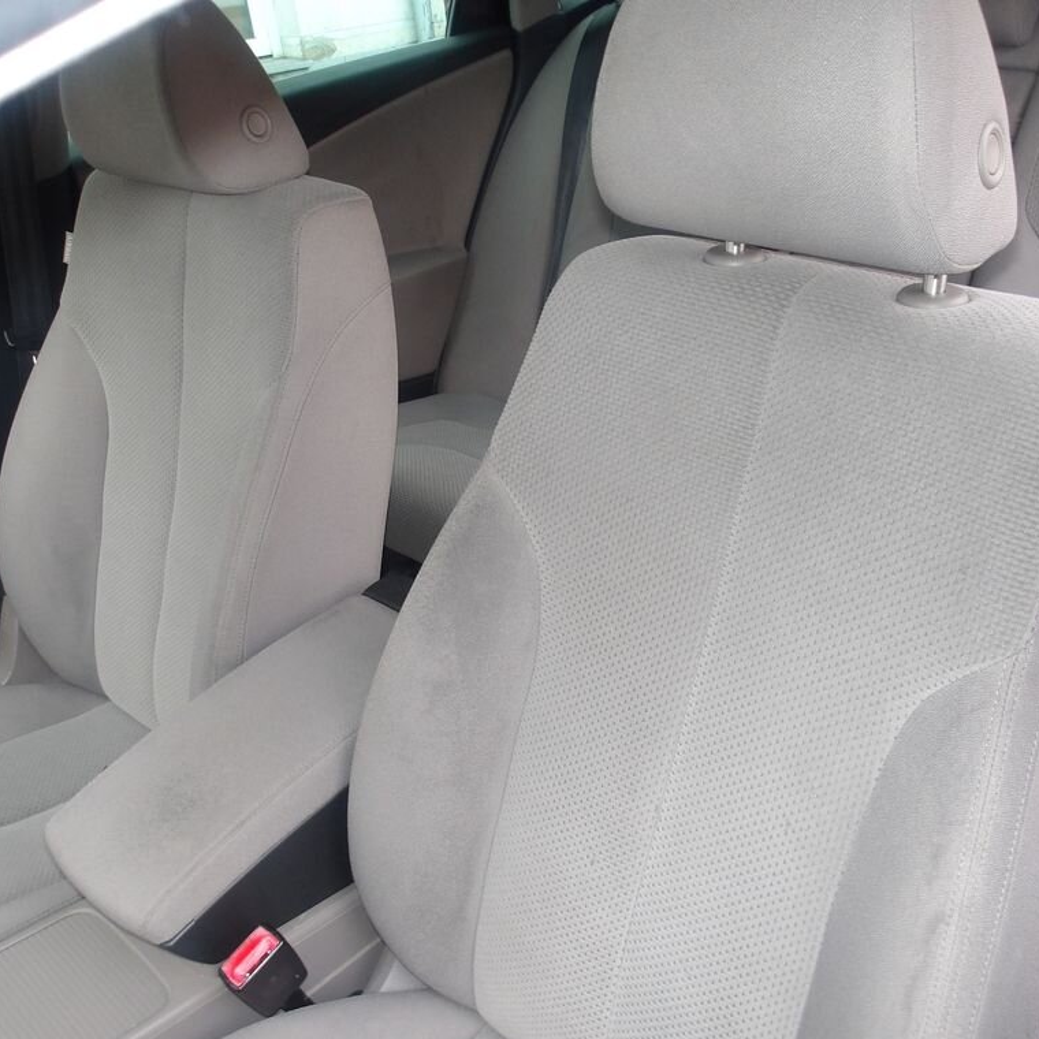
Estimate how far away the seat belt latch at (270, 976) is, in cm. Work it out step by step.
Edge pixels: (244, 938), (310, 1005)
Real size: about 7.6 cm
Apparent size = sqrt((310 - 244)^2 + (1005 - 938)^2) = 94 px
Focal length: about 1090 px
Depth = focal length * real size / apparent size = 1090 * 7.6 / 94 = 88.1 cm
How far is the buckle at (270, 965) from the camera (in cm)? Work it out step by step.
Edge pixels: (244, 938), (310, 1004)
Real size: about 7.6 cm
Apparent size = sqrt((310 - 244)^2 + (1004 - 938)^2) = 93 px
Depth = focal length * real size / apparent size = 1090 * 7.6 / 93 = 89.1 cm
